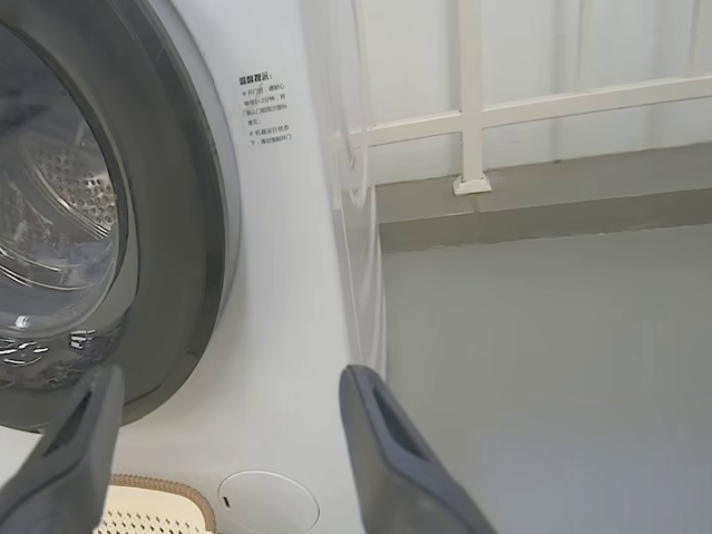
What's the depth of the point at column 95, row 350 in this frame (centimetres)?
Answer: ~42.9 centimetres.
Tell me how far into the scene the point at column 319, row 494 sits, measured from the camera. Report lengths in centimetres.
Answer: ~53.6 centimetres.
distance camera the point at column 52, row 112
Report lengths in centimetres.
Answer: ~39.6 centimetres.
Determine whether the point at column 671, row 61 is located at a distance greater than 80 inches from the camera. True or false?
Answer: False.
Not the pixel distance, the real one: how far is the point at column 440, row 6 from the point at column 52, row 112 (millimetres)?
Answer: ~903 millimetres.
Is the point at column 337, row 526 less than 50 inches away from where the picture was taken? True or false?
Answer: True.
